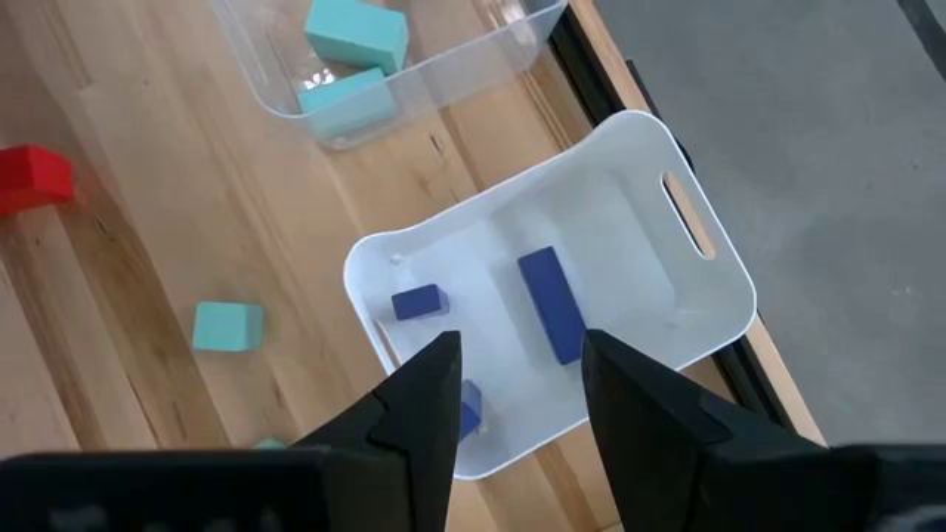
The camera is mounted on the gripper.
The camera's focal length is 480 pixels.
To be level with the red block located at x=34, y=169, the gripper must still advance 0.205m.
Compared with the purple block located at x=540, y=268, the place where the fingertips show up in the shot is lower.
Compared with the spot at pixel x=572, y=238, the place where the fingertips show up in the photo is lower.
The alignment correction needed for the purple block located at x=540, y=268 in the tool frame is 0.027m to the right and 0.056m down.
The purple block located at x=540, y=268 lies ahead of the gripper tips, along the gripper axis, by 0.201m.
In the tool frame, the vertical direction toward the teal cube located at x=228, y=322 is down.
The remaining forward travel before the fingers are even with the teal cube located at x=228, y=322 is 0.168m.
